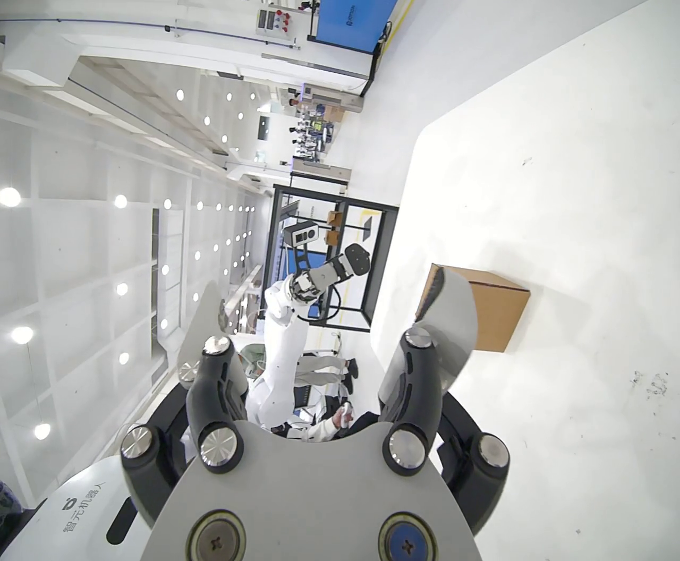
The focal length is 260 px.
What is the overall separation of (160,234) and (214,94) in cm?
318.4

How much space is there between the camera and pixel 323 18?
295.2cm

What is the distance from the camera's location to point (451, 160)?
475 millimetres

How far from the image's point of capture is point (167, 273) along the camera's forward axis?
483.0 centimetres

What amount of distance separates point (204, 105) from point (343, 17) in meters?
3.273

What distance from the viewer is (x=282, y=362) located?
65.4 centimetres

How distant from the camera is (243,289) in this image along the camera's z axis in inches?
227.87

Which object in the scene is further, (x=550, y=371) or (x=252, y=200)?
(x=252, y=200)

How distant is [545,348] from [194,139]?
616.1cm

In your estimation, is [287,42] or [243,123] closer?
[287,42]

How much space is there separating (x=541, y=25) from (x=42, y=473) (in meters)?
5.821

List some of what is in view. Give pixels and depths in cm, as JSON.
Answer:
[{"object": "carton", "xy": [500, 313], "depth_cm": 28.5}]

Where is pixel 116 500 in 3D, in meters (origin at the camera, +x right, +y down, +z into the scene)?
(-0.288, 0.318, 0.343)

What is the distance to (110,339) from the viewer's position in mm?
3697

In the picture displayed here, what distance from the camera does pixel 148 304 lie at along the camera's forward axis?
4.369m

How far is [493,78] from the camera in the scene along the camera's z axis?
1372mm

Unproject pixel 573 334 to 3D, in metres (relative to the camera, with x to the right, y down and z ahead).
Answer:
(0.243, 0.054, 0.223)

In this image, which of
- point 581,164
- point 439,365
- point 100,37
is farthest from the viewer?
point 100,37
